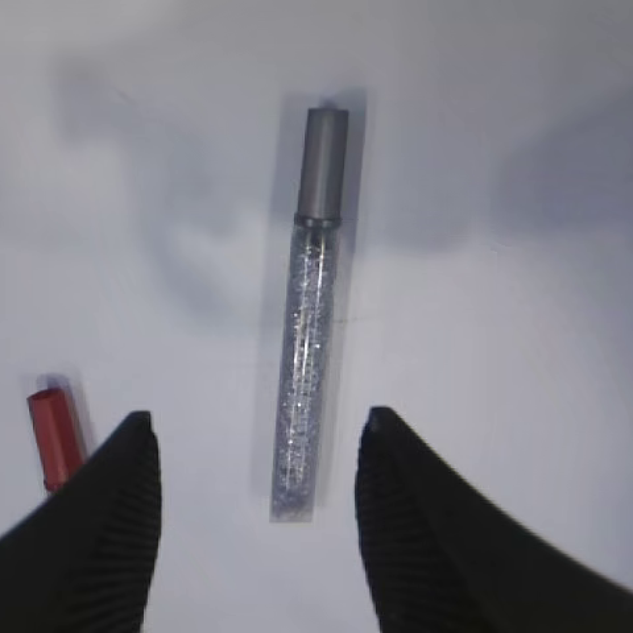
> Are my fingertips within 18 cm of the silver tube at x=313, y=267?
Yes.
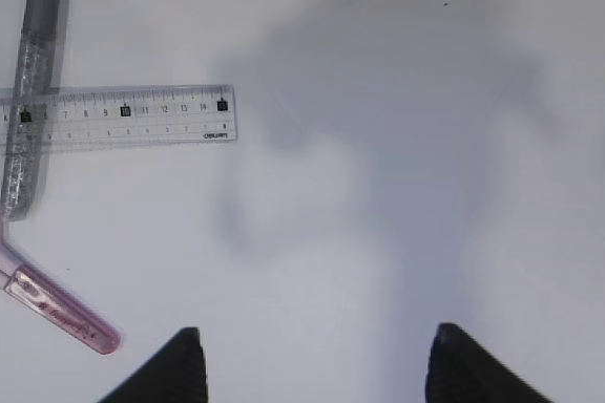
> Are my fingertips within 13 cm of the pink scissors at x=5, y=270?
No.
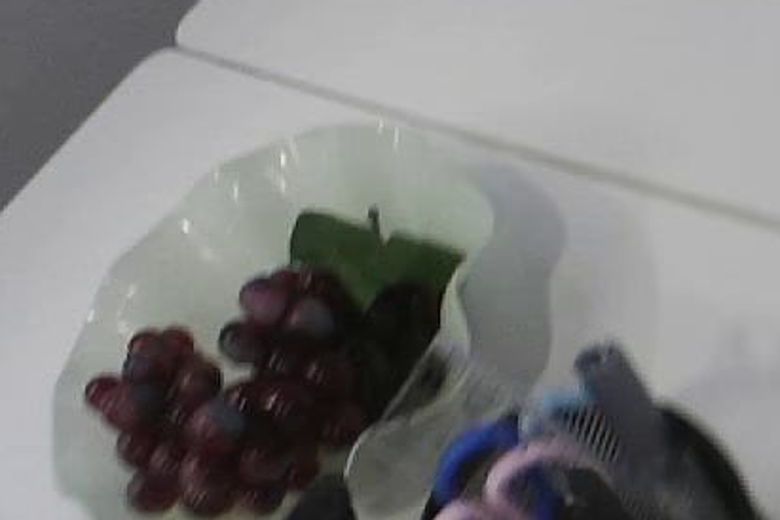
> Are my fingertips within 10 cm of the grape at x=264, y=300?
No.
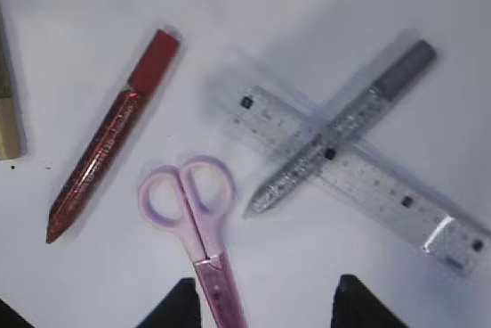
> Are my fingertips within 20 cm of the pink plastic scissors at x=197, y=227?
Yes.
